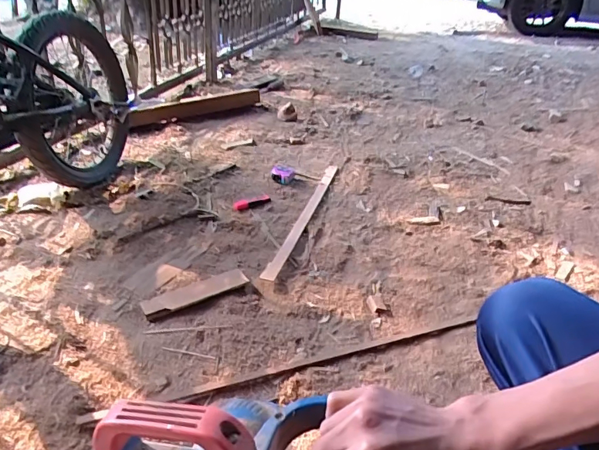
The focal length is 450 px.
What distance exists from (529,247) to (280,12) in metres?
2.155

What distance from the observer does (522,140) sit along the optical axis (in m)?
1.806

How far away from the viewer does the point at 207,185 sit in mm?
1230

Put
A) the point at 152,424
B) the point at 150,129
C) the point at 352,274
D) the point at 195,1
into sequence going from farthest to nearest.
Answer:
the point at 195,1 > the point at 150,129 > the point at 352,274 > the point at 152,424

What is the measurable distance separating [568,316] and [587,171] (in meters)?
1.383

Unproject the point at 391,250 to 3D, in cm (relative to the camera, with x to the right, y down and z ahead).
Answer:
(22.0, 6.2, 107.5)

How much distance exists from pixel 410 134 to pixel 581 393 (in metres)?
1.550

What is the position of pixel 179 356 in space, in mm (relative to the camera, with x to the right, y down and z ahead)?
(-200, 219, 753)

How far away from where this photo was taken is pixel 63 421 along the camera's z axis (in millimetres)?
625

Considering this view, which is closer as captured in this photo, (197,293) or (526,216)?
(197,293)

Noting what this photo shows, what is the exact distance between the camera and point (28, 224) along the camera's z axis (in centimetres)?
105.9

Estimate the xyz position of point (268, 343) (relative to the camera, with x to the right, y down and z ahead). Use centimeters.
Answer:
(-5.5, 20.7, 79.0)

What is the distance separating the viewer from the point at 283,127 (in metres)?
1.687

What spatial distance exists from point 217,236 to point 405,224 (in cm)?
49.3

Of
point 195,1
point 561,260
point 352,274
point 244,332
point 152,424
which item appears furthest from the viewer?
point 195,1

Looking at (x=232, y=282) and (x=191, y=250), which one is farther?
(x=191, y=250)

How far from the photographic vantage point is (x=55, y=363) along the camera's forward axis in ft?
2.338

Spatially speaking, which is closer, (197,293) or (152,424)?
(152,424)

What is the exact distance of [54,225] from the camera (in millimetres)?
1059

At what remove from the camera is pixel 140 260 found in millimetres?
949

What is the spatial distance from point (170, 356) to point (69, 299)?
0.793 ft

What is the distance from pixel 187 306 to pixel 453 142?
4.224ft

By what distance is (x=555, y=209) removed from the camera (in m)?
1.331
